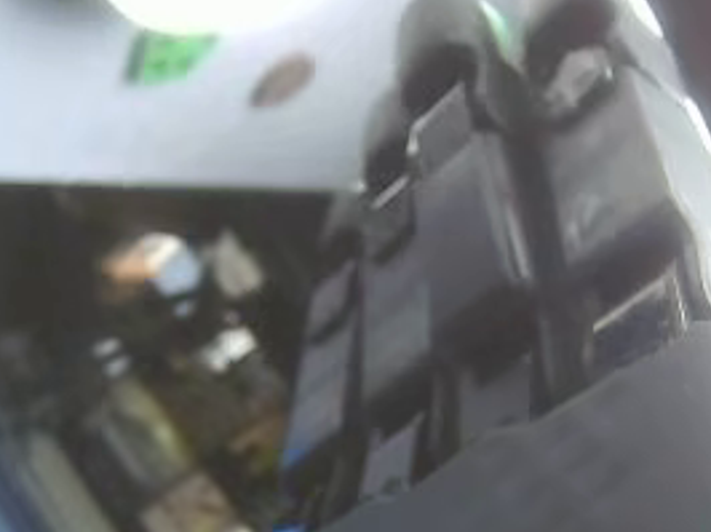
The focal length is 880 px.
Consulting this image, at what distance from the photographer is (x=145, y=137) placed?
1.718ft

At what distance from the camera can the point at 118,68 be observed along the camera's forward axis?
0.451 meters

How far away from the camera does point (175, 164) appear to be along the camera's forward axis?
0.575 m

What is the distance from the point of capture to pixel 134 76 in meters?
0.458

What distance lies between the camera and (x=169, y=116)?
1.714 feet
